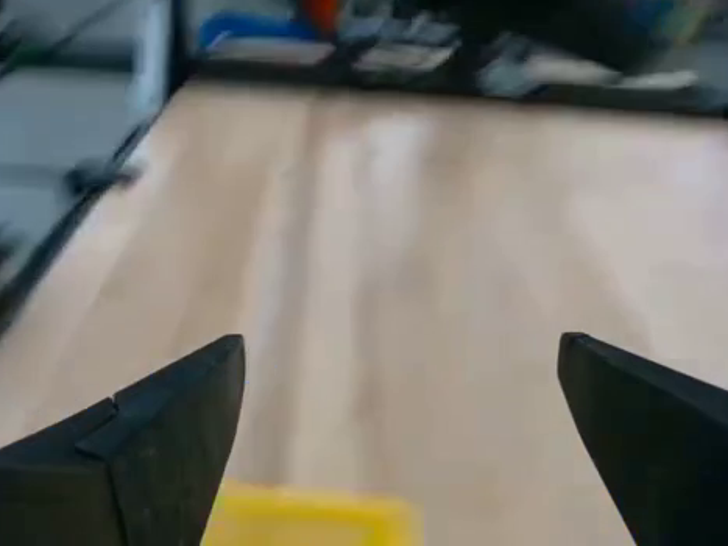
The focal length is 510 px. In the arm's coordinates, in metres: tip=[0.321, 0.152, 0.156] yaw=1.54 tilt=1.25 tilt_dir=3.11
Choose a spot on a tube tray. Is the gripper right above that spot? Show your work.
Tube tray: pixel (303, 520)
Where the gripper would land: below the image
Offset right in the image ~ -0.028 m
Offset up in the image ~ 0.018 m
Image right, in the arm's axes = (cos(yaw), sin(yaw)) = (cos(1.54), sin(1.54)) = (0.031, 1.000)
Image up, in the arm's axes = (-sin(yaw), cos(yaw)) = (-1.000, 0.031)
Move = offset right * image right + offset up * image up = -0.028 * (0.031, 1.000) + 0.018 * (-1.000, 0.031) = (-0.019, -0.027) m
New position = tip + move = (0.321, 0.152) + (-0.019, -0.027) = (0.302, 0.125) m
Distance to move = sqrt((-0.019)**2 + (-0.027)**2) = 0.033 m
Lined up (within 0.02 m)? 0.033 >= 0.02, so no
